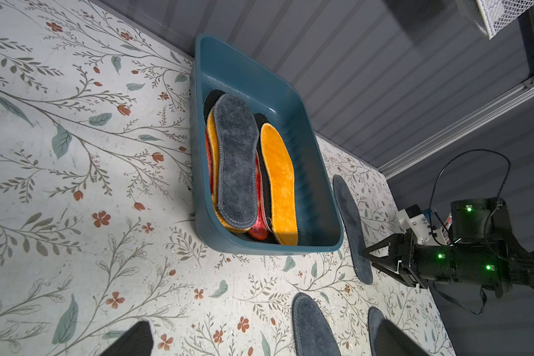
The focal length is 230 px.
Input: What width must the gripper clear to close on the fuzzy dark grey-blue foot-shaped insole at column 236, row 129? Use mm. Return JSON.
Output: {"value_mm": 54}
